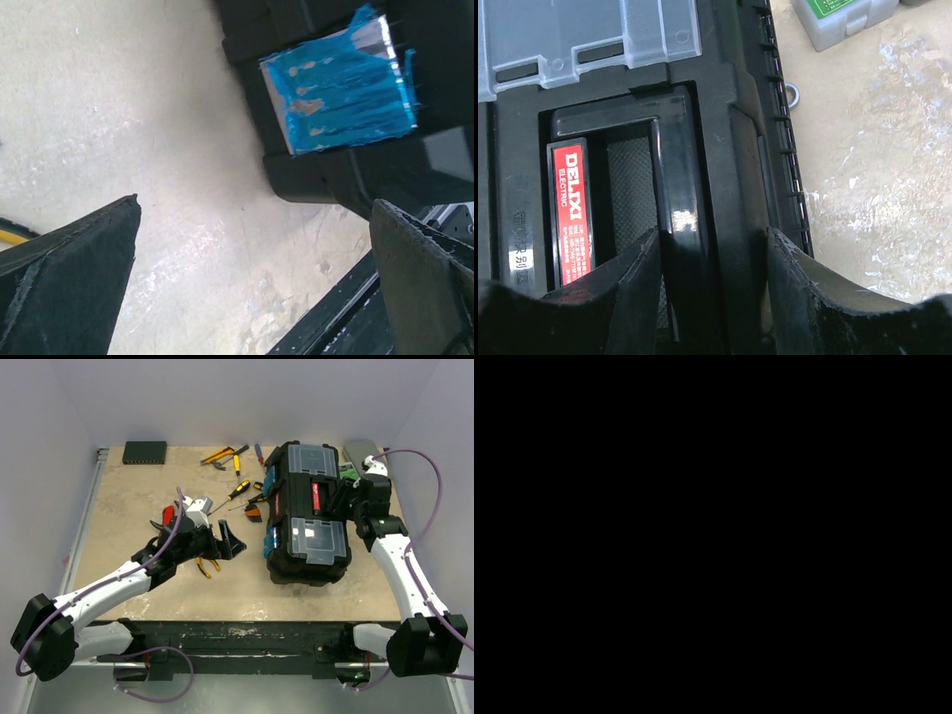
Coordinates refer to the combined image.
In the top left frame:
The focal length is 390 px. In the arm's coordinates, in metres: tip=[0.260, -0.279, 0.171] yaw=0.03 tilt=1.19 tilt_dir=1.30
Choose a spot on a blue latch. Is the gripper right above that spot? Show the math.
Blue latch: at (339, 96)
Going straight down, the gripper lands at: (127, 220)
Error right in the image ≈ 0.078 m
Error up in the image ≈ 0.073 m
Image right, in the arm's axes = (cos(yaw), sin(yaw)) = (cos(0.03), sin(0.03)) = (1.000, 0.030)
Image up, in the arm's axes = (-sin(yaw), cos(yaw)) = (-0.030, 1.000)
Move = error right * image right + error up * image up = 0.078 * (1.000, 0.030) + 0.073 * (-0.030, 1.000) = (0.076, 0.075) m
Goal = tip + move = (0.260, -0.279) + (0.076, 0.075) = (0.336, -0.204) m
Length of the move = sqrt(0.076^2 + 0.075^2) = 0.107 m
Lined up (within 0.02 m)? 0.107 >= 0.02, so no
